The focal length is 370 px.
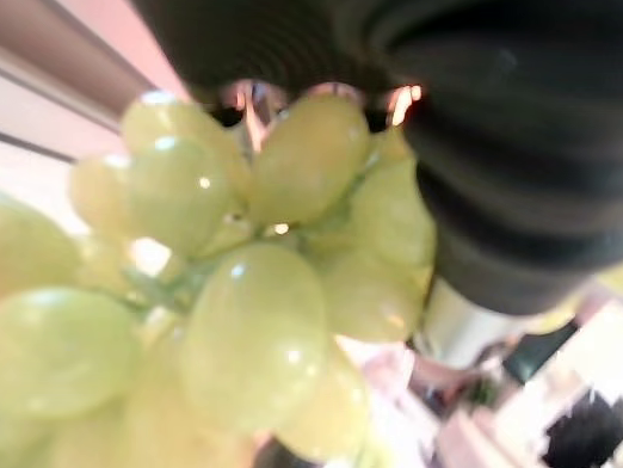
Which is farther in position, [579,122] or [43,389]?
[43,389]

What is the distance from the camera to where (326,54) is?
0.221ft

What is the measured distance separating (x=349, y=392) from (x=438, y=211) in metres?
0.047

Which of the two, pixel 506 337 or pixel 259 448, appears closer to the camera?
pixel 506 337

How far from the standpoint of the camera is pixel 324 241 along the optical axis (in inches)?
3.51

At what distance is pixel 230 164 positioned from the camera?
0.090m

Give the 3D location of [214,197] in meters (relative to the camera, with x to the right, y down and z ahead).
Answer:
(-0.021, -0.008, 0.084)

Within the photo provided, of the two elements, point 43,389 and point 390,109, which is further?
point 390,109

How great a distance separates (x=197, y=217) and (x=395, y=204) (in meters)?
0.042

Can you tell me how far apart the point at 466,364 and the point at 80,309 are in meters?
0.086

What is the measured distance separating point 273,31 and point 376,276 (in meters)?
0.050

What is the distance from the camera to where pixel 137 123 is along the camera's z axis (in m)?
0.098

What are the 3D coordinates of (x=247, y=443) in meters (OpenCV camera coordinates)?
(-0.013, 0.043, 0.073)

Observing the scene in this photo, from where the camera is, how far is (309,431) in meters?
0.080

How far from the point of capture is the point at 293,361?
0.209 feet

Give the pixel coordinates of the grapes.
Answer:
(221, 315)

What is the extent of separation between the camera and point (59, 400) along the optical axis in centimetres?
6.8

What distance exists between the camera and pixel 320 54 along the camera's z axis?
68 millimetres
